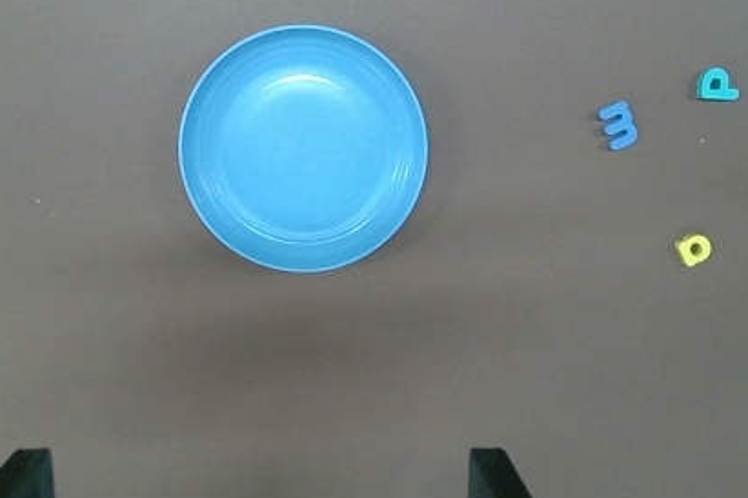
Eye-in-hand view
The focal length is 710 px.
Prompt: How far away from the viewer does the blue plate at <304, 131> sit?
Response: 57.6 cm

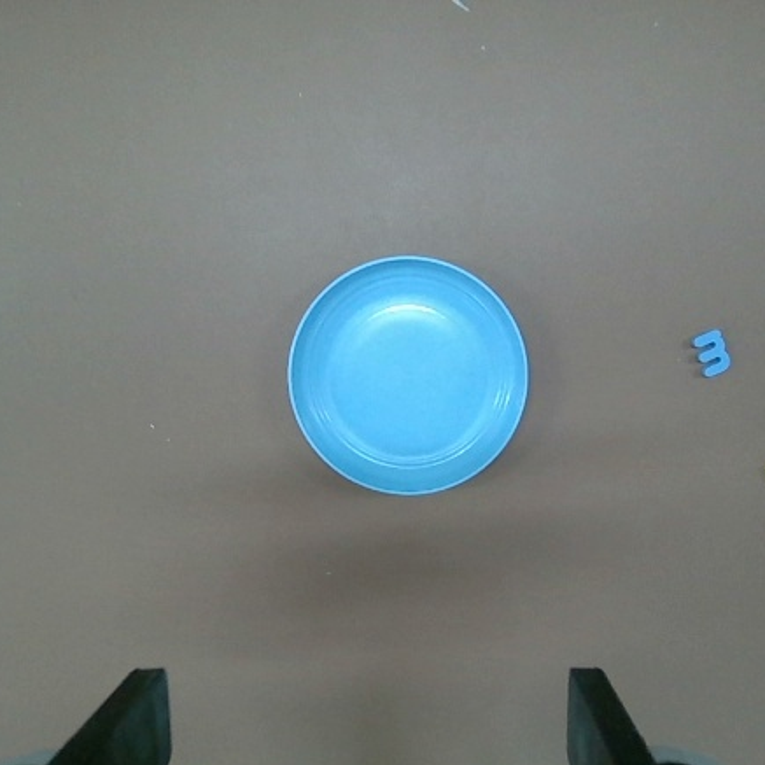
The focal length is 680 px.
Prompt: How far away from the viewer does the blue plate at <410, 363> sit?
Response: 57.6 cm

